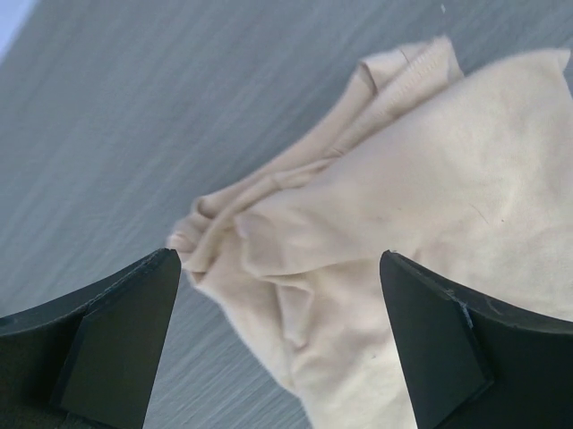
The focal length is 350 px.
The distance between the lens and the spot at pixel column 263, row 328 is 9.4 in.
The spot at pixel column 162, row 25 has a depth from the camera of 10.9 in.
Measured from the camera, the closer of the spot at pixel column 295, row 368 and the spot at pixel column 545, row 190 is the spot at pixel column 545, row 190.
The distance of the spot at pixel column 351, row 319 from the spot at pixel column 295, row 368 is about 1.9 in.
